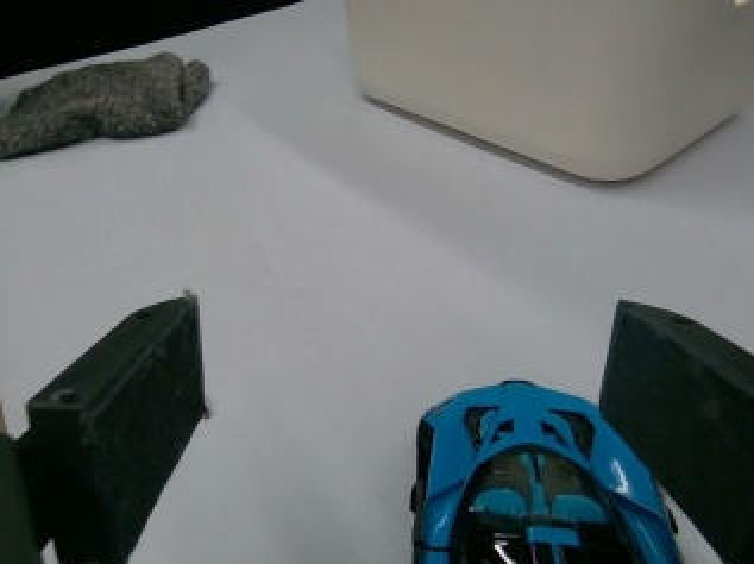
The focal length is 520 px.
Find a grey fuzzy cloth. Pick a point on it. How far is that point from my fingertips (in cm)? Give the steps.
Where the fingertips would meet: at (392, 315), depth ≈ 11.2 cm
Grey fuzzy cloth: at (127, 101), depth ≈ 40.9 cm
Forward = object depth - fingertip depth = 40.9 - 11.2 = 29.7 cm
Right of the fingertips ≈ -18.7 cm
Down from the fingertips ≈ -15.3 cm
Total distance = √(forward² + right² + down²) = √(29.7² + (-18.7)² + (-15.3)²) = 38.3 cm
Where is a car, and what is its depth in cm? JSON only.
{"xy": [538, 496], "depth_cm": 13.5}
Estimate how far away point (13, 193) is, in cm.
35.1
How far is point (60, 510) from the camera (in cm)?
6.5
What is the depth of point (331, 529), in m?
0.159
